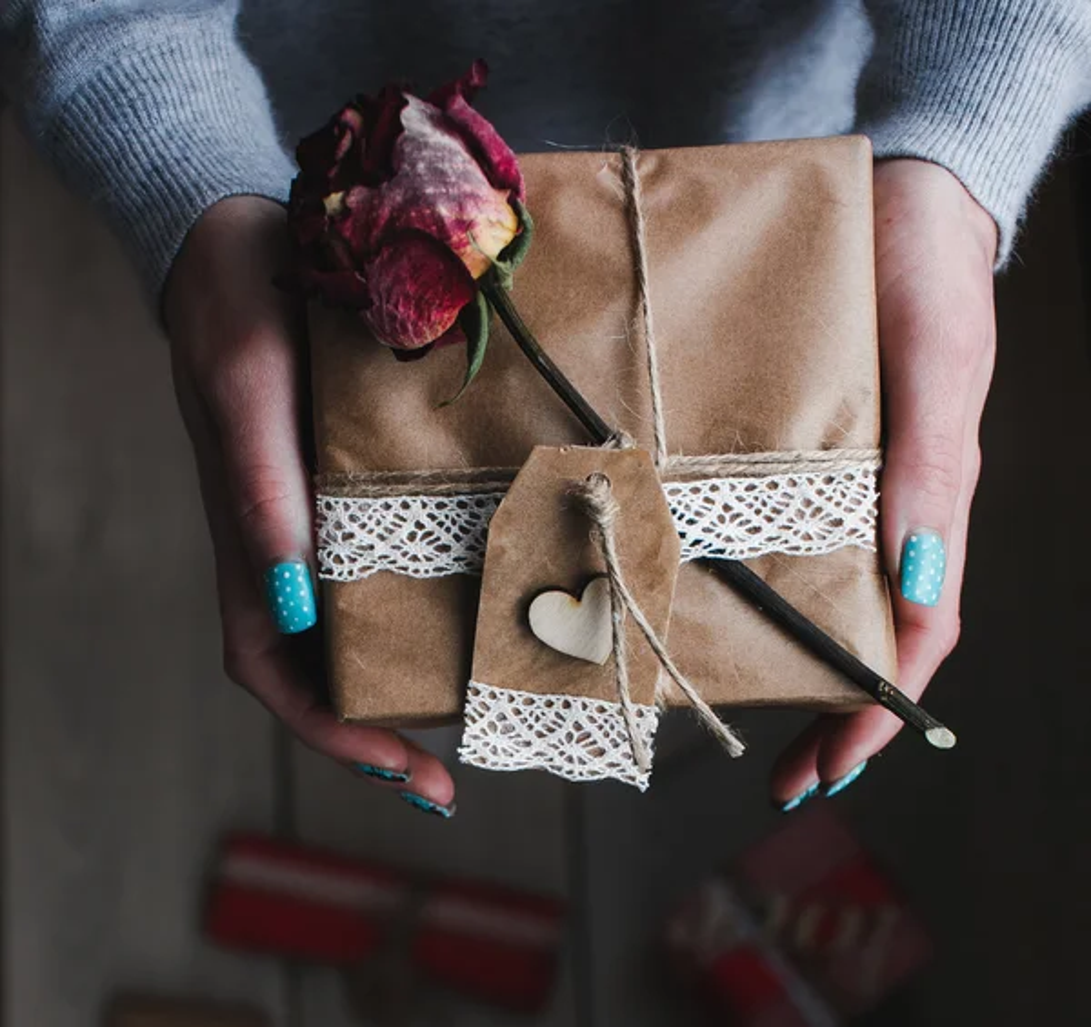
Input: Length of the gift tag at pixel (566, 618) (longest side)?
Output: 9.0 cm
Input: how wide the gift tag at pixel (566, 618) is?
Output: 5.3 cm
Input: Does the width of the lace ribbon at pixel (693, 515) exceed 0.9 cm? True or false?
Output: true
